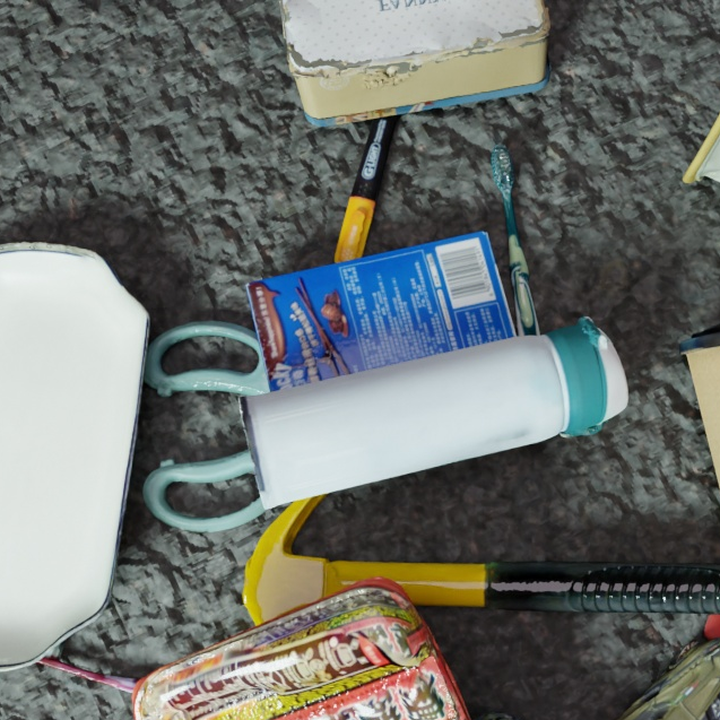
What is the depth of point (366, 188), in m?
0.678
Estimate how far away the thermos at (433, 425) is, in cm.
61.2
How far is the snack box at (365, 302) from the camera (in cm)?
65.4
